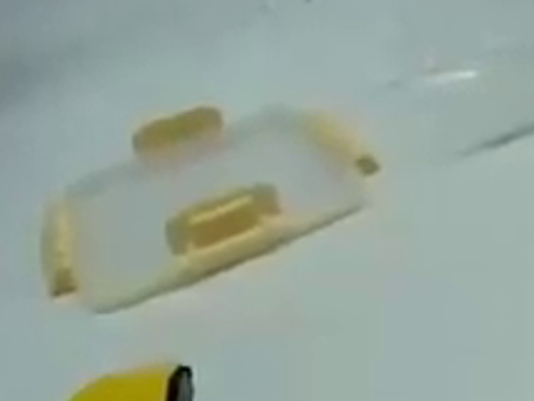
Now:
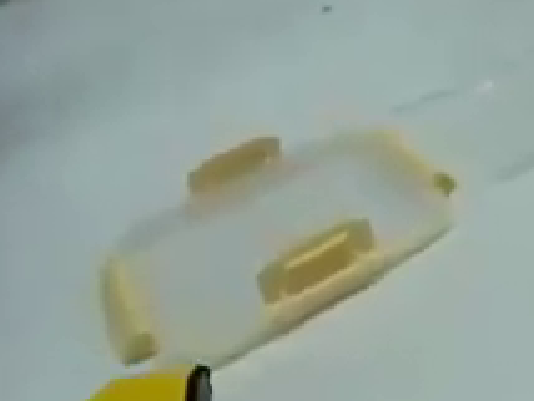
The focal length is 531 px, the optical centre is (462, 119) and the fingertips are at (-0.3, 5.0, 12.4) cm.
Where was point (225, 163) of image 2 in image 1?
[166, 128]
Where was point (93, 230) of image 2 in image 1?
[50, 179]
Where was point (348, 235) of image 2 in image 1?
[251, 199]
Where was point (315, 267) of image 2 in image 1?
[220, 225]
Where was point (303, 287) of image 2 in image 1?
[211, 242]
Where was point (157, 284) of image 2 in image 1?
[87, 227]
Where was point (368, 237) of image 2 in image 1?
[273, 204]
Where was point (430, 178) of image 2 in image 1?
[354, 158]
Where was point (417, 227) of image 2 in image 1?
[330, 202]
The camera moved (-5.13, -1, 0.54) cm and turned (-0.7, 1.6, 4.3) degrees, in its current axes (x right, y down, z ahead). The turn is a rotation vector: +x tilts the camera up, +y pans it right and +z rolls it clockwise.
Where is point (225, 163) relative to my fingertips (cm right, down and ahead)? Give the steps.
Match in image 1: (166, 128)
Lens distortion: too large to triangulate
Estimated depth ≈ 27.5 cm
Right of the camera ≈ -13.2 cm
Down from the camera ≈ 2.5 cm
From the fingertips = (right, down, depth) − fingertips = (-13.2, 2.5, 27.5) − (-0.3, 5.0, 12.4) = (-12.9, -2.5, 15.1) cm
If I closed now, would that point be between the fingertips? no
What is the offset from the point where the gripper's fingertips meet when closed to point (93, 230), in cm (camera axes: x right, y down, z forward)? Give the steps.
Match in image 1: (50, 179)
Lens distortion: too large to triangulate
Estimated depth ≈ 25.9 cm
Right of the camera ≈ -22.3 cm
Down from the camera ≈ 6.7 cm
From the fingertips = (right, down, depth) − fingertips = (-22.3, 6.7, 25.9) − (-0.3, 5.0, 12.4) = (-22.0, 1.7, 13.5) cm
If I closed now, would that point be between the fingertips? no
